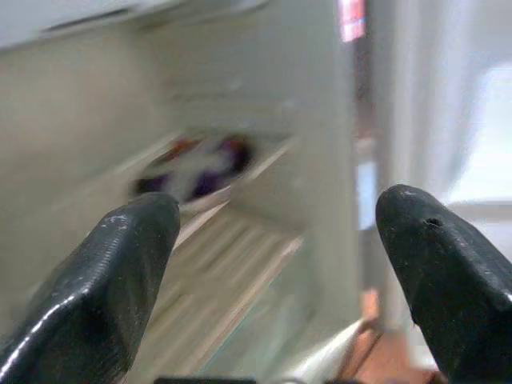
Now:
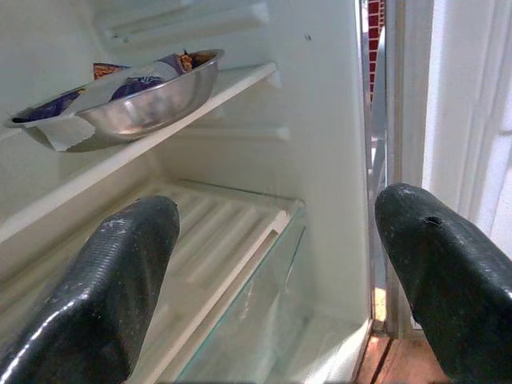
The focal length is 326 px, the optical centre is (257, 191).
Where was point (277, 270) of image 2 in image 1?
[289, 279]
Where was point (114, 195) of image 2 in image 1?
hidden
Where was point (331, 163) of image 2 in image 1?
[333, 208]
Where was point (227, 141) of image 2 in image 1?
[258, 180]
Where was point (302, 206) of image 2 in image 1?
[310, 232]
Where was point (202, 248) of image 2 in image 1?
[238, 263]
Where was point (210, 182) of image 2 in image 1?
[242, 205]
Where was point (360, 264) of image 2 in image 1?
[353, 278]
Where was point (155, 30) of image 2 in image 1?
[210, 102]
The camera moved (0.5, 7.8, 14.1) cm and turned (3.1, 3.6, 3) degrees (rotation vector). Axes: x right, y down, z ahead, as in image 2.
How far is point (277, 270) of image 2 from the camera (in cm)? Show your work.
In image 1: (289, 279)
Lens distortion: small
With the camera's turn undone = (289, 279) rotated by (-3.1, -3.6, -3) degrees = (274, 296)
Parallax in y = 296 − 270 = 26 px
Pixels from centre = 296 − 191 = 105 px
Depth = (focal length × move down − pixels from centre × move ahead) / parallax = (326 × 7.8 − 105 × 14.1) / 26 = (2542.8 − 1480.5) / 26 = 1062.3 / 26 = 40.9 cm
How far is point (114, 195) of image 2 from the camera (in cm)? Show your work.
In image 1: hidden, so can't triangulate
Estimated depth ≈ 51.0 cm
